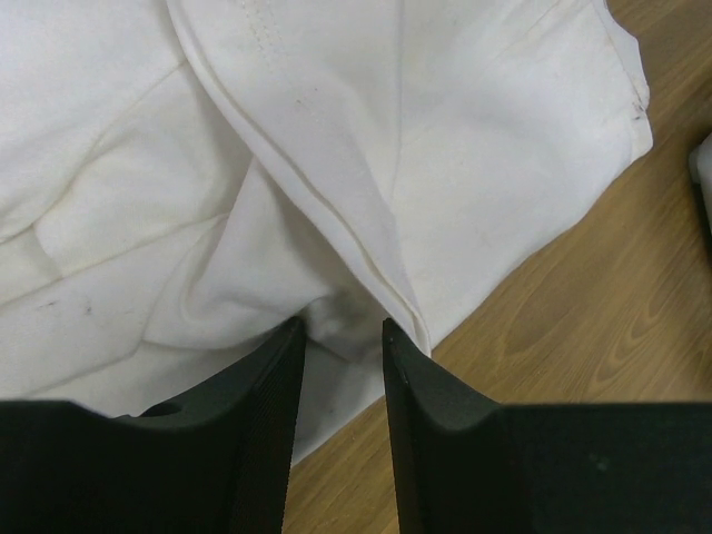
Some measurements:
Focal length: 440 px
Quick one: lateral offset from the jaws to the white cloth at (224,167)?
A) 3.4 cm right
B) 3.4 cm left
B)
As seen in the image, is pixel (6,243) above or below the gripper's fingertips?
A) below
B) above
B)
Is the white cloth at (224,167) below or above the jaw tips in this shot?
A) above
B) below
A)
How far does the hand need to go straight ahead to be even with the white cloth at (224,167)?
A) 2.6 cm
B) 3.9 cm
A)
